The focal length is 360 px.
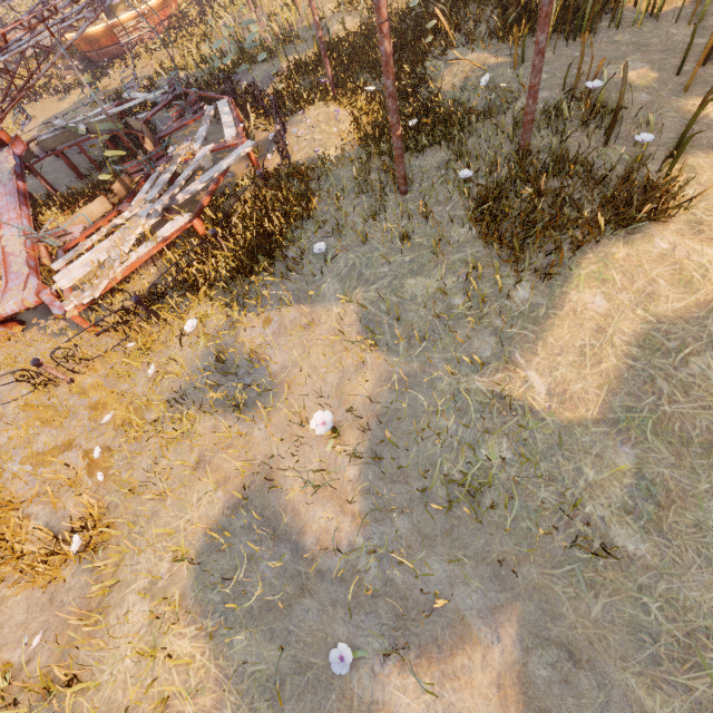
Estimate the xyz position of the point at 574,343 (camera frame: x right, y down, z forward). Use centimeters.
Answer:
(270, -16, 442)

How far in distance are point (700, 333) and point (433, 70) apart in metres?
9.42

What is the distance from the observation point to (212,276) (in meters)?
6.77

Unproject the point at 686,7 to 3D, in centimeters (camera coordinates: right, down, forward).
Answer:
(738, -780, 796)

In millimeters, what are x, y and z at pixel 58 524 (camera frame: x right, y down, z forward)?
(-4604, 2590, 5508)

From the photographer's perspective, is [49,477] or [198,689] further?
[49,477]

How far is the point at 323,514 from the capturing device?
4480 mm

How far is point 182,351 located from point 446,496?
5120mm

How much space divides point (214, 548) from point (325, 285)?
4180 millimetres

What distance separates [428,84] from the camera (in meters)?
9.70

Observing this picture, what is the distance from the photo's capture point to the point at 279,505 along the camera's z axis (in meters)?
4.66

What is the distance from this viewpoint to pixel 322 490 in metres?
4.63

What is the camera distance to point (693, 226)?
4809mm

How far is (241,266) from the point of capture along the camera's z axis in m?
6.89

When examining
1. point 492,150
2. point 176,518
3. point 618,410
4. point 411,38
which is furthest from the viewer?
point 411,38

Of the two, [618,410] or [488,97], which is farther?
[488,97]

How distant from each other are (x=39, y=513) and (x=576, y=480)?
7.62 meters

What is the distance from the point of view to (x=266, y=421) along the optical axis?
509 cm

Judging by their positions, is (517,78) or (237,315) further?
(517,78)

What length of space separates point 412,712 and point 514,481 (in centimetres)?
235

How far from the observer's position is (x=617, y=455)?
12.3ft

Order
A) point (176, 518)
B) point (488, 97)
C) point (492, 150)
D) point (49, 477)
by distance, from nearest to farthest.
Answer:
point (176, 518) → point (49, 477) → point (492, 150) → point (488, 97)

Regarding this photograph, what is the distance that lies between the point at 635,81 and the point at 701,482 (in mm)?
7638
